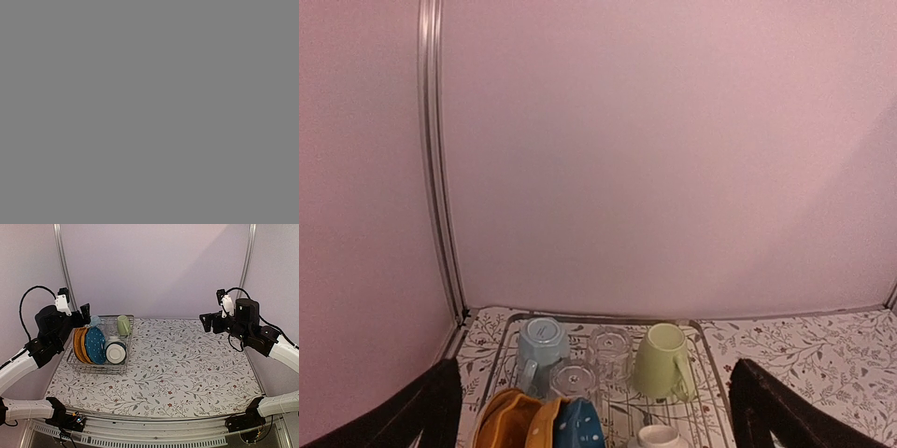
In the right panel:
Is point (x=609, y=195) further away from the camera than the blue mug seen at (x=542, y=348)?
Yes.
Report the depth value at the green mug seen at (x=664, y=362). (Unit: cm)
40.2 cm.
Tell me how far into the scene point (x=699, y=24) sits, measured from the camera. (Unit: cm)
43.3 cm.
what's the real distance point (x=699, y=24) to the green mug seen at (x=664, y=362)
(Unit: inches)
20.5 in.
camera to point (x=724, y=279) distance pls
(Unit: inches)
24.5 in.
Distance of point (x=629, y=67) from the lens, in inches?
18.4 in.
